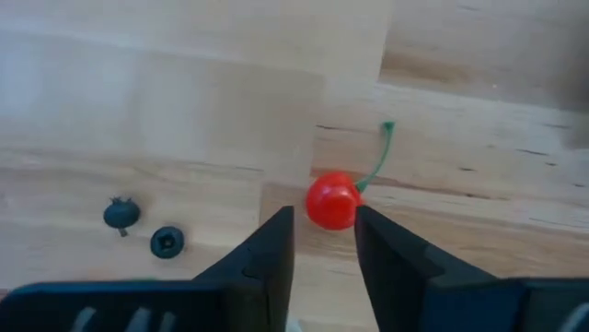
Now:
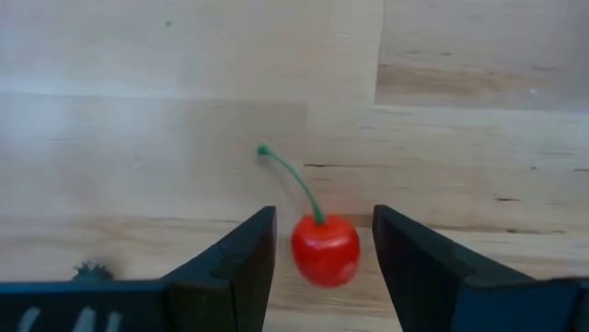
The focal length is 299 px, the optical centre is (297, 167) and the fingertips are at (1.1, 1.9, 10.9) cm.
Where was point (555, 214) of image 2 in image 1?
[502, 184]
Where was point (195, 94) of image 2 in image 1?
[235, 58]
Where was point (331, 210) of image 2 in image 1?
[333, 165]
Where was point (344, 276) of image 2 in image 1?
[344, 222]
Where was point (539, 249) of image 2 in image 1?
[488, 211]
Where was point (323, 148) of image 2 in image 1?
[332, 113]
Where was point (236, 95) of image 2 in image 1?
[268, 63]
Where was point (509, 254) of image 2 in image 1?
[465, 214]
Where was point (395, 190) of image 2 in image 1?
[385, 154]
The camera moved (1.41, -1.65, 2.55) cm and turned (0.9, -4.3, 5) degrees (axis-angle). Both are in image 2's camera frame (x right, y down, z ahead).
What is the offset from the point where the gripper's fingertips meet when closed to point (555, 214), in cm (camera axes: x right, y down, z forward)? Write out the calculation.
In image 1: (502, 184)
Lens distortion: small
Corrected for the turn = (502, 184) rotated by (-0.9, 4.3, -5) degrees = (538, 170)
Parallax in y = 170 - 214 = -44 px
Pixels from centre = 170 - 167 = 3 px
Depth = (focal length * move down - pixels from centre * move ahead) / parallax = (299 * (-1.65) - 3 * 2.55) / (-44) = (-493.35 - 7.65) / (-44) = -501 / (-44) = 11.4 cm
Right of the camera: about 10.0 cm
Down from the camera: about 1.8 cm
From the fingertips = (right, down, depth) - fingertips = (10.0, 1.8, 11.4) - (1.1, 1.9, 10.9) = (8.9, -0.1, 0.5) cm
Is that point where the fingertips would close? no
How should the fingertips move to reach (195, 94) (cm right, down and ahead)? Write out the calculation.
In image 1: (235, 58)
Lens distortion: small
Corrected for the turn = (235, 58) rotated by (-0.9, 4.3, -5) degrees = (249, 69)
Parallax in x = 249 - 195 = 54 px
Pixels from centre = 249 - 297 = -48 px
Depth = (focal length * move right - pixels from centre * move ahead) / parallax = (299 * 1.41 - (-48) * 2.55) / 54 = (421.59 - (-122.4)) / 54 = 543.99 / 54 = 10.1 cm
Right of the camera = (x - centre x) * depth / focal length = (195 - 297) * 10.1 / 299 = -3.4 cm
Down from the camera = (y - centre y) * depth / focal length = (94 - 167) * 10.1 / 299 = -2.5 cm
From the fingertips = (right, down, depth) - fingertips = (-3.4, -2.5, 10.1) - (1.1, 1.9, 10.9) = (-4.5, -4.4, -0.8) cm
Is that point where the fingertips would close? no
